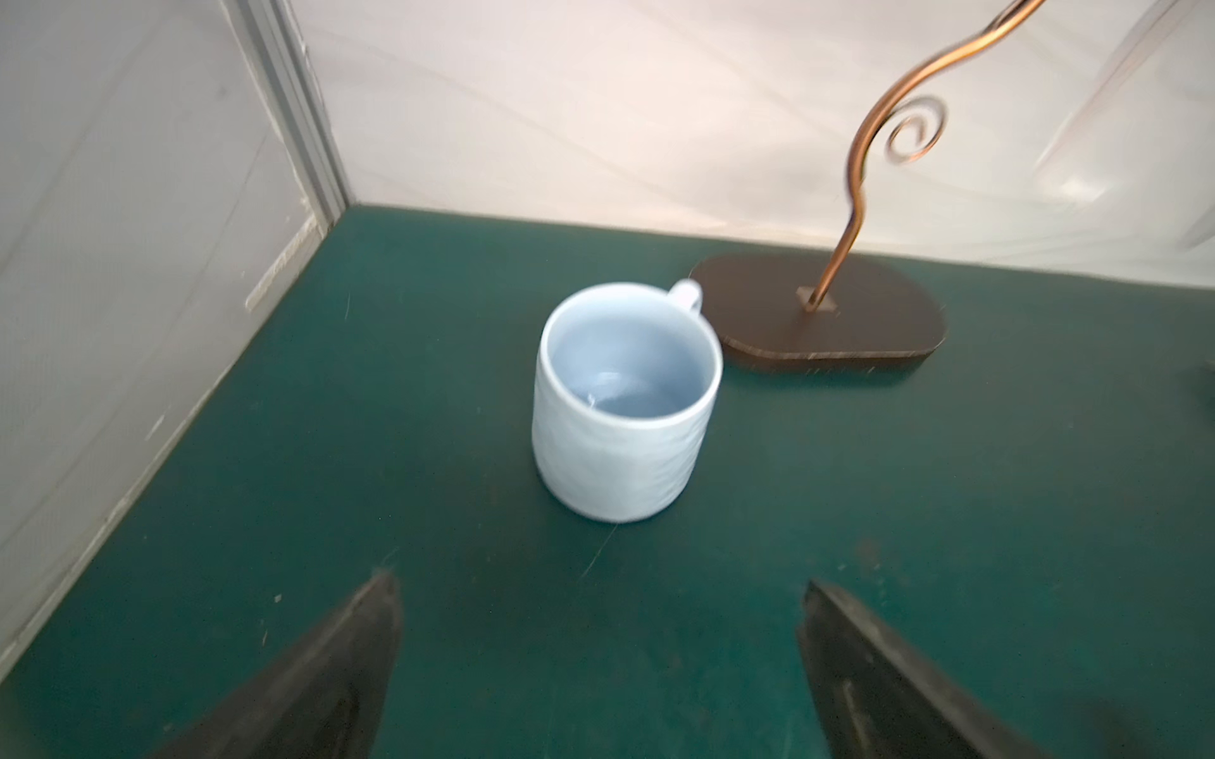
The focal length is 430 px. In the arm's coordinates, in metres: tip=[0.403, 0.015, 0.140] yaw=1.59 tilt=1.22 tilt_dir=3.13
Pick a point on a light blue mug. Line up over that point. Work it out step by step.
Light blue mug: at (621, 401)
Spot straight below the gripper: (577, 699)
Offset right in the picture ~ 0.023 m
Offset up in the picture ~ 0.145 m
Picture right, in the arm's axes = (cos(yaw), sin(yaw)) = (cos(1.59), sin(1.59)) = (-0.019, 1.000)
Picture up, in the arm's axes = (-sin(yaw), cos(yaw)) = (-1.000, -0.019)
Move = offset right * picture right + offset up * picture up = 0.023 * (-0.019, 1.000) + 0.145 * (-1.000, -0.019) = (-0.145, 0.020) m
New position = tip + move = (0.403, 0.015) + (-0.145, 0.020) = (0.258, 0.035) m
Distance to move = sqrt((-0.145)**2 + 0.020**2) = 0.146 m
Lined up already (within 0.02 m)? 0.146 >= 0.02, so no
